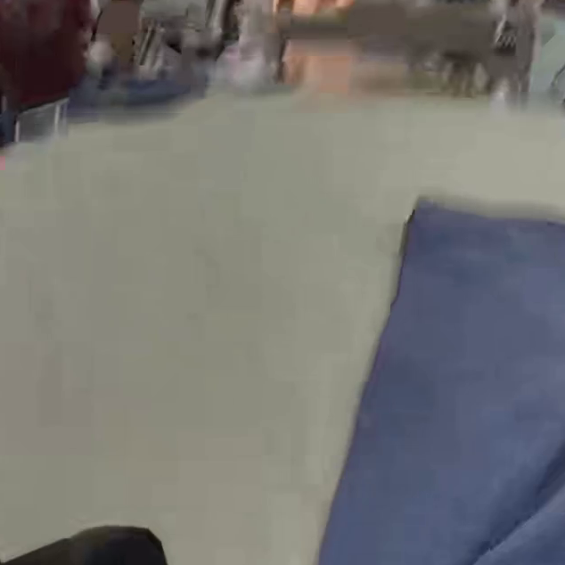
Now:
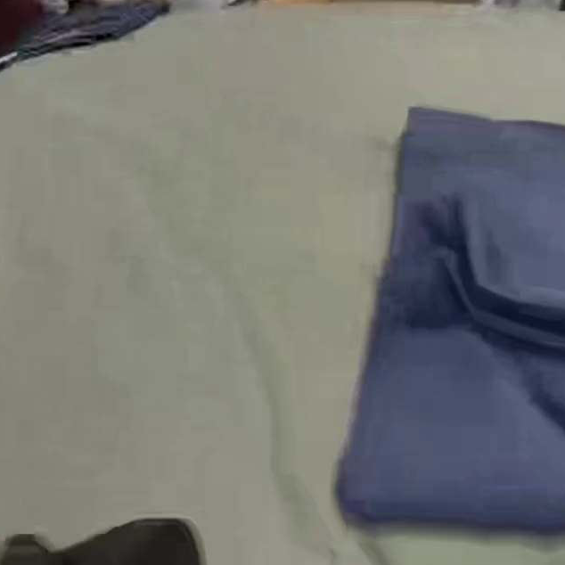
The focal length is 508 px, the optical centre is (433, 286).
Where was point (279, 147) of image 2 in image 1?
[306, 224]
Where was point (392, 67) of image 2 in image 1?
[403, 159]
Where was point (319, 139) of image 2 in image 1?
[339, 219]
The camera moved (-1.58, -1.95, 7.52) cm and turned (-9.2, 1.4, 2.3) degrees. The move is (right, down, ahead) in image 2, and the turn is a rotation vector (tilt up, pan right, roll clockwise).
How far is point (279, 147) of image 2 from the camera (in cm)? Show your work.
Match in image 1: (306, 224)
Lens distortion: too large to triangulate
Depth ≈ 34.8 cm
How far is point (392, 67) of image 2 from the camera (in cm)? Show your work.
Match in image 1: (403, 159)
Lens distortion: too large to triangulate
Depth ≈ 47.5 cm
